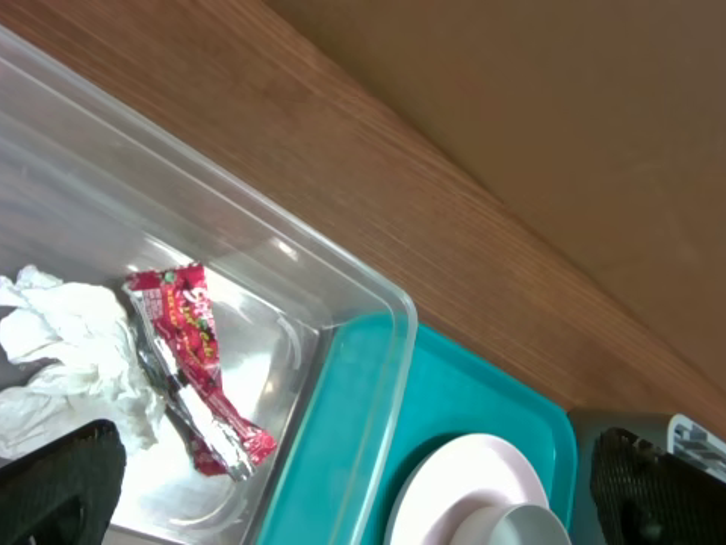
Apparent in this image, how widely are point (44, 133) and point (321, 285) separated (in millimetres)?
181

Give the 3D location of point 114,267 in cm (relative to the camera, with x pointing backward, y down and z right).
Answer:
(-30.1, -0.3, -15.4)

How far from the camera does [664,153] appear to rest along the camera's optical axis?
0.412m

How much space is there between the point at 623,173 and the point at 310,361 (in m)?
0.328

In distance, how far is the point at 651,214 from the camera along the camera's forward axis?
18.76 inches

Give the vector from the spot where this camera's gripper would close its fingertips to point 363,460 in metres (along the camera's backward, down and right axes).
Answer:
(-0.168, 0.067, 0.002)

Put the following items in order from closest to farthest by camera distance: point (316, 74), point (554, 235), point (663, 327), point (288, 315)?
point (288, 315) → point (316, 74) → point (554, 235) → point (663, 327)

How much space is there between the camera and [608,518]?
0.295ft

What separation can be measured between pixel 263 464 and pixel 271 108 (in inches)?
10.72

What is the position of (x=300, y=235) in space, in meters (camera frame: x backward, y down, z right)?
(-0.276, -0.021, -0.035)

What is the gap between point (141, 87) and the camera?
0.346m

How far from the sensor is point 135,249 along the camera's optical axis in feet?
1.018

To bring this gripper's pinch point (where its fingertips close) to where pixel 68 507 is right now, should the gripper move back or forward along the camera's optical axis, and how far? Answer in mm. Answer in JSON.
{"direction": "back", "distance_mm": 17}

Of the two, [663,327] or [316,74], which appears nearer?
[316,74]

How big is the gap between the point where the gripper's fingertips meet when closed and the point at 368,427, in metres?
0.186

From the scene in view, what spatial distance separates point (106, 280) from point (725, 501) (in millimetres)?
310

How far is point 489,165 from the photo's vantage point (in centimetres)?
49.9

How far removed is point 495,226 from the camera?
52.6cm

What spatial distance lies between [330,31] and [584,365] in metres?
0.444

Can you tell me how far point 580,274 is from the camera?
1.947ft

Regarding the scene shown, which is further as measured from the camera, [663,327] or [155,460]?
[663,327]

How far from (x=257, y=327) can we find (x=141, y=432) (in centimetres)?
9.9

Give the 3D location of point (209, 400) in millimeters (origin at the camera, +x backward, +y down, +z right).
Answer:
(-282, 74, -88)

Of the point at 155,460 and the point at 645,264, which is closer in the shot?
the point at 155,460

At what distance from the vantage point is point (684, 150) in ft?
1.326

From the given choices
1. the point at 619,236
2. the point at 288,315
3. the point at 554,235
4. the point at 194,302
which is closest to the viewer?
the point at 194,302

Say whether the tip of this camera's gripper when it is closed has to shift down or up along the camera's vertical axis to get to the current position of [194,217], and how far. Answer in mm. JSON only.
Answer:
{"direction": "up", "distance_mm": 67}
